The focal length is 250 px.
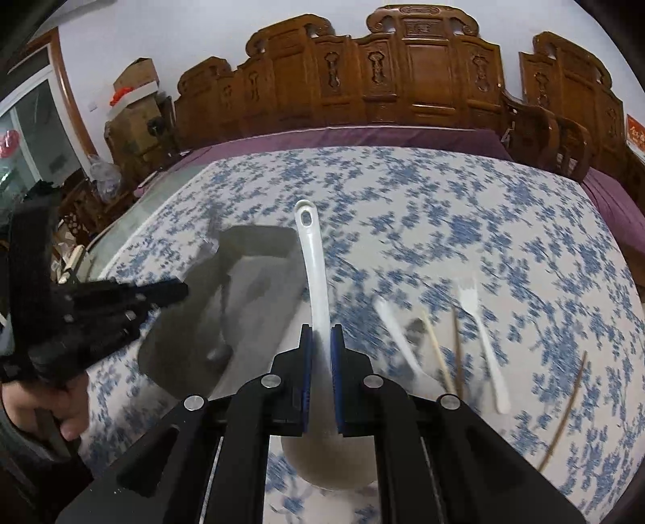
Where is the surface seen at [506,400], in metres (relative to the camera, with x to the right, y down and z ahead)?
(0.160, 0.111, 0.148)

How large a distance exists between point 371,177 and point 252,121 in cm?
120.3

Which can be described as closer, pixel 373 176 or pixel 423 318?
pixel 423 318

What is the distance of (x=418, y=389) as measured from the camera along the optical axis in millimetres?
181

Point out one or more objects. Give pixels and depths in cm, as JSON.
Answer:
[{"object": "ladle", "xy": [313, 258], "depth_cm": 12.7}]

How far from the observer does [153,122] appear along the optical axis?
1.200m

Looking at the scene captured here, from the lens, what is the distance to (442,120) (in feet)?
2.821

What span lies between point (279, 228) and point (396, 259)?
139 millimetres

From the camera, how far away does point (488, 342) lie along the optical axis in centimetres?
18.5

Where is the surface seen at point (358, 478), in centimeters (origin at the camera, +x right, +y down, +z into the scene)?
(2.0, 10.8, 9.6)

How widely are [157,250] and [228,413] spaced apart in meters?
0.479

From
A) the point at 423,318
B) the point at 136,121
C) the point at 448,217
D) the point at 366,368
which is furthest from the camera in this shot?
the point at 136,121

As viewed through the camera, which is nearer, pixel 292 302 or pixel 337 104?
pixel 292 302

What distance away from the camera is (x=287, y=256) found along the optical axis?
31.0 cm

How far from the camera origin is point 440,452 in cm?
5.3

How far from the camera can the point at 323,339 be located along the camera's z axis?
0.121 metres

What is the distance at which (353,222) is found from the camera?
0.343m

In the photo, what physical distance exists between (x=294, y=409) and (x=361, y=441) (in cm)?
6.2
